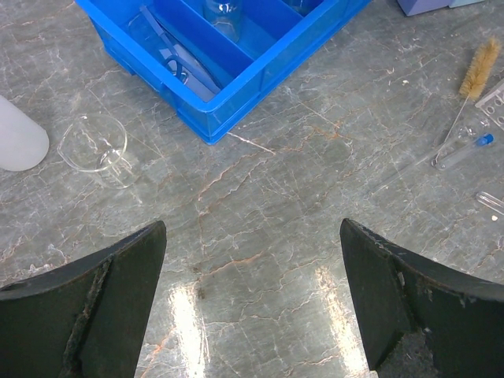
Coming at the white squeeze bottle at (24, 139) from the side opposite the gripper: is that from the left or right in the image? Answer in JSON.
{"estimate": "left"}

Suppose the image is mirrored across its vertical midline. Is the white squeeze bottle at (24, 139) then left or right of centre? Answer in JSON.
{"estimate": "right"}

